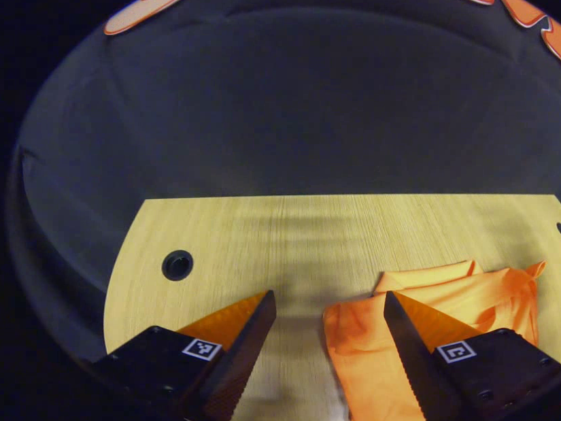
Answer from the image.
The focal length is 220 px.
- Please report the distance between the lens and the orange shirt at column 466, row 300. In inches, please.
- 7.2in
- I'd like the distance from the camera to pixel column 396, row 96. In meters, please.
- 0.178m
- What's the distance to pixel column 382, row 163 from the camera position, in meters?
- 0.268m
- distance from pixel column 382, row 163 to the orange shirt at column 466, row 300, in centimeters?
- 24.9cm
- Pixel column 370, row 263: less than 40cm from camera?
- Yes
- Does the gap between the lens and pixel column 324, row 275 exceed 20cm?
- Yes
